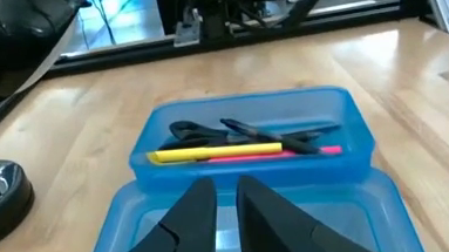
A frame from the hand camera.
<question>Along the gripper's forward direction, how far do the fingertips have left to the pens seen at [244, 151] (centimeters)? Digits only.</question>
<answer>22.6</answer>
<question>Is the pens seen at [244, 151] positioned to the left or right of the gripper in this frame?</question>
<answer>right</answer>
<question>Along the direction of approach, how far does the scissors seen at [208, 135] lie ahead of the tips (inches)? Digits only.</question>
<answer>11.3</answer>
